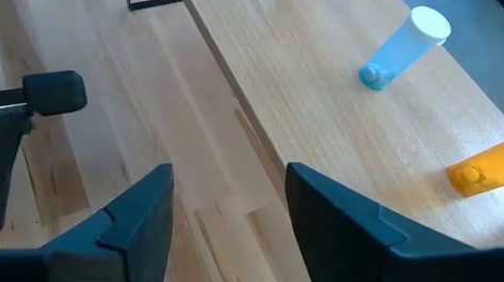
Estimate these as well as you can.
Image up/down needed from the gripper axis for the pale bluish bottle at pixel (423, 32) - Up
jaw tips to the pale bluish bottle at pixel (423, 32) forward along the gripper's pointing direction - 11.8 centimeters
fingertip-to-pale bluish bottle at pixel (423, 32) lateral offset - 12.2 centimeters to the right
